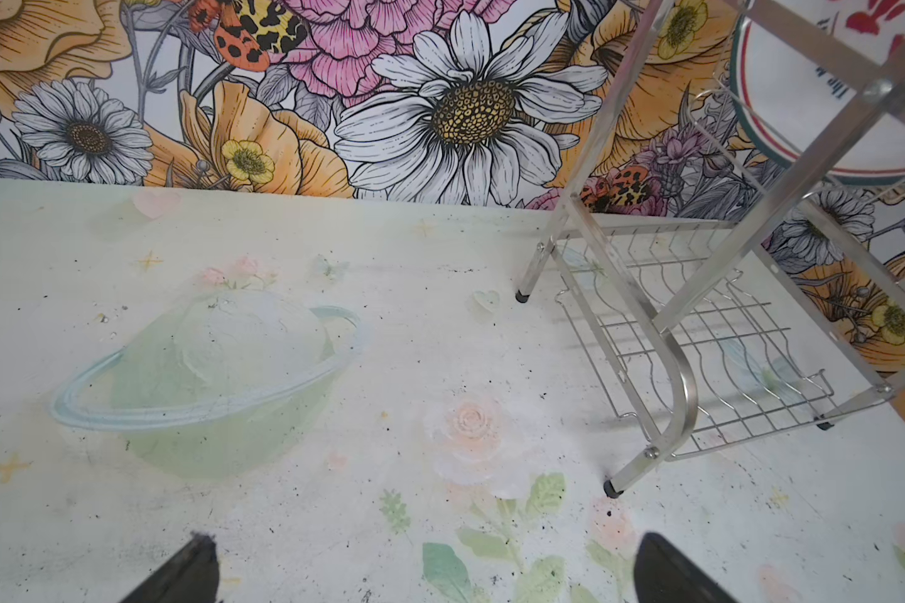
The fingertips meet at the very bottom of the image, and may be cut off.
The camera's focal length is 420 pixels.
(1) Do you know how far the fingertips are from the rack leg at [551, 235]?
[A] 0.41 m
[B] 0.74 m
Solution: [A] 0.41 m
